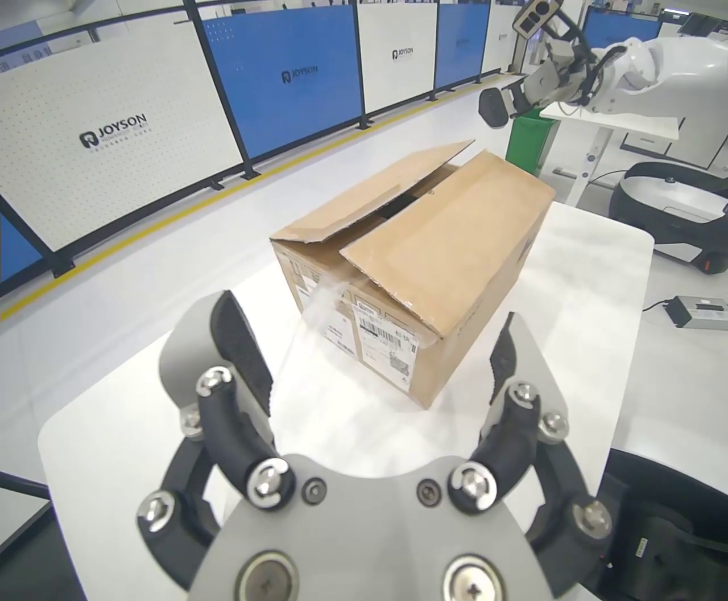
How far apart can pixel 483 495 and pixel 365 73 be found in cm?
356.0

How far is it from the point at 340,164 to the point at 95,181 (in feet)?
5.756

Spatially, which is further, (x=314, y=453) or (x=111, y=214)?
(x=111, y=214)

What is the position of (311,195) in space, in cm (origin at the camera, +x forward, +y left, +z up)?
(208.2, 46.5, 81.1)

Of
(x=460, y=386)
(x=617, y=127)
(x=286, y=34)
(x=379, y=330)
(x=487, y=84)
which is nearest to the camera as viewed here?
(x=379, y=330)

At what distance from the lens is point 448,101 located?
12.067ft

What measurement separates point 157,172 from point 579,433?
2.561 meters

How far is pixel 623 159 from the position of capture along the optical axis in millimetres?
2118

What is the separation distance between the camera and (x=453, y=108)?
135.11 inches

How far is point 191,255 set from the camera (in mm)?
1668

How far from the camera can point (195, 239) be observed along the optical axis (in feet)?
5.838

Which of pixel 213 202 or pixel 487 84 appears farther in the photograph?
pixel 487 84

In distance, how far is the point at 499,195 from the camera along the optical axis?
13.22 inches

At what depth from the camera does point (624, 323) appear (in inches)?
15.65

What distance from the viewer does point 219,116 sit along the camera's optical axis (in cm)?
195.3

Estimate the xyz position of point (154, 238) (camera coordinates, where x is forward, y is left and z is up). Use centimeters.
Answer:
(181.3, 150.4, 42.7)

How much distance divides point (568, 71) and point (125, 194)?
2.443 m

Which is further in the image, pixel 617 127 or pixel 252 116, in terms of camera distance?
pixel 252 116

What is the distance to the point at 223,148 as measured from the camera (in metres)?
2.080

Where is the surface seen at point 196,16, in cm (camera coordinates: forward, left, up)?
(156.0, 112.2, 180.5)

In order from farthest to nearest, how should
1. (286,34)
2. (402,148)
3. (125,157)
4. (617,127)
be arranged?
(402,148) → (286,34) → (125,157) → (617,127)

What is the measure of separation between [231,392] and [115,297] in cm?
196.1

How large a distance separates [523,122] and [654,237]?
987mm
